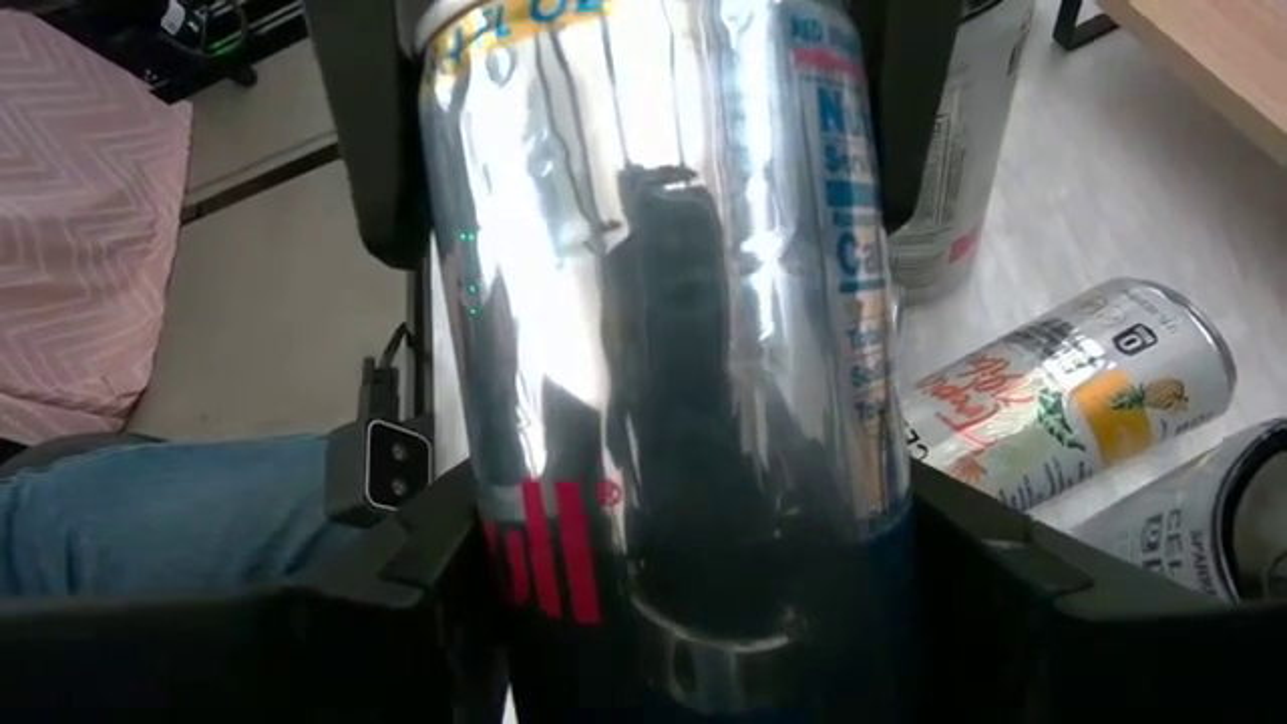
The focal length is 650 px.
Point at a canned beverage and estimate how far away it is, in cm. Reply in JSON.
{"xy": [1107, 379], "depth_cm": 20.9}
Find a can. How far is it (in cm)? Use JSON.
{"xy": [936, 242], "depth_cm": 24.4}
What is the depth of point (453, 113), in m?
0.07
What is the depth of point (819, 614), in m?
0.07
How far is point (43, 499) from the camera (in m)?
0.54
